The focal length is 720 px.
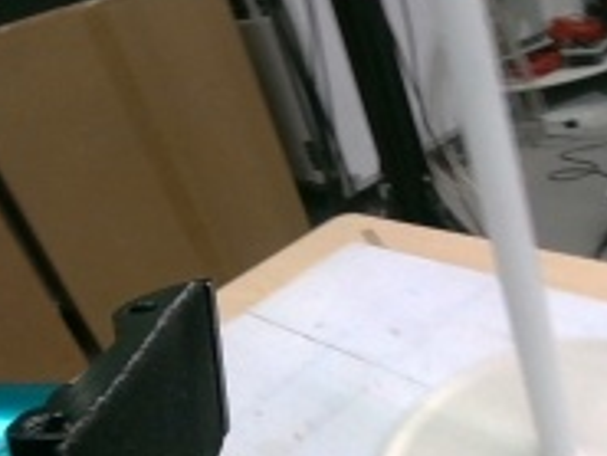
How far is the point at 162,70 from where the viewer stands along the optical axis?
2.108m

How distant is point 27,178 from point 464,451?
1.773 m

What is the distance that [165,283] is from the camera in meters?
2.183

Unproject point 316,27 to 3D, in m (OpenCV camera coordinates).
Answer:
(0.036, -0.415, 1.541)

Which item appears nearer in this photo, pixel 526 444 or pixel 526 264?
pixel 526 264

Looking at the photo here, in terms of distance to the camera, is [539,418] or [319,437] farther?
[319,437]

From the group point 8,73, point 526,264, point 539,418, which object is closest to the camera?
point 526,264

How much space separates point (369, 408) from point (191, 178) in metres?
1.775

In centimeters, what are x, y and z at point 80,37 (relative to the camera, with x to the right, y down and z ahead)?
(-55.8, -48.3, 199.1)

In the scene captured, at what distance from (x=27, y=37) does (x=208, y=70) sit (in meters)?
0.473

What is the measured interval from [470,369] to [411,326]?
97mm

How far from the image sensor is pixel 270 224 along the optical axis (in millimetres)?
2355

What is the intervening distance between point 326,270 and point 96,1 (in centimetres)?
156.9

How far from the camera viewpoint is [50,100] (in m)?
1.965

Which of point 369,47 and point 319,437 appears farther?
point 369,47

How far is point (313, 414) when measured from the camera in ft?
1.583

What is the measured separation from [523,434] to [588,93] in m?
2.768

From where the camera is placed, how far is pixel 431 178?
5.339 ft

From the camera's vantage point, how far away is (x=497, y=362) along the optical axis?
0.445 meters

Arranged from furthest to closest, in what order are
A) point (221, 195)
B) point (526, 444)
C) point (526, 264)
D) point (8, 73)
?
1. point (221, 195)
2. point (8, 73)
3. point (526, 444)
4. point (526, 264)

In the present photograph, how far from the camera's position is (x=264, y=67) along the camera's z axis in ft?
7.823

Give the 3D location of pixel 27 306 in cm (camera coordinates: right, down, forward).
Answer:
(-71.5, 21.5, 200.8)

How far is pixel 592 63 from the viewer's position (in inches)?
108.31
